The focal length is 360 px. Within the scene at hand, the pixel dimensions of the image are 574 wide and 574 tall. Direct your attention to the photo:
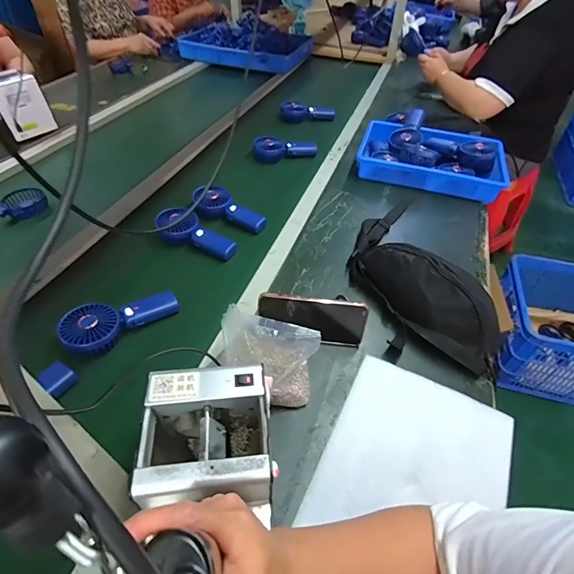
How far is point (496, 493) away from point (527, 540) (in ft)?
0.743

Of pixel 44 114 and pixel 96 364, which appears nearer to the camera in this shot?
pixel 96 364

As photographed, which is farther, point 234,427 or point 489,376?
point 489,376

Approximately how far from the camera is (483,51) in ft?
4.135

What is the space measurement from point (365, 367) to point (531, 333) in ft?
2.705

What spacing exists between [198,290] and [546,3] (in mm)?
1279

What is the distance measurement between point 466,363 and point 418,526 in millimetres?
285

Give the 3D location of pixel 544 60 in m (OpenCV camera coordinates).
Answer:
(0.817, -0.717, 1.140)

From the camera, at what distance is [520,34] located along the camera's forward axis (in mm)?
1134

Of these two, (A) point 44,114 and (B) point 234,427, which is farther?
(A) point 44,114

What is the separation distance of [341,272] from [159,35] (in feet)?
5.611

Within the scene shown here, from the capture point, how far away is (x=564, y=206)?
6.178 feet

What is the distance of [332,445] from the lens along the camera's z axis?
1.578 ft

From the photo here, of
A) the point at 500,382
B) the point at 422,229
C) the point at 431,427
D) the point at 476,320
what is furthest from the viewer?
the point at 500,382

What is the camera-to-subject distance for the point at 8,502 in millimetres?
69

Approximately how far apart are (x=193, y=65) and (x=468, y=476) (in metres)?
1.709

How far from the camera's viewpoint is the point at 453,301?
574 mm

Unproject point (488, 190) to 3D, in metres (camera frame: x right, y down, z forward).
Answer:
(0.478, -0.229, 0.853)

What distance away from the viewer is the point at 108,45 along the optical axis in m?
1.505

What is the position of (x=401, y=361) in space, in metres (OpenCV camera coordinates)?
(0.179, 0.116, 0.563)

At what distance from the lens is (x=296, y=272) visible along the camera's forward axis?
0.697 m

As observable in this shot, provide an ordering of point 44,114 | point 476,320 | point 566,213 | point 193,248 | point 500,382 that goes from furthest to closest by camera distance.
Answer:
point 566,213 → point 500,382 → point 44,114 → point 193,248 → point 476,320

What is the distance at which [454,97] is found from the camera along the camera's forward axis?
122.7cm
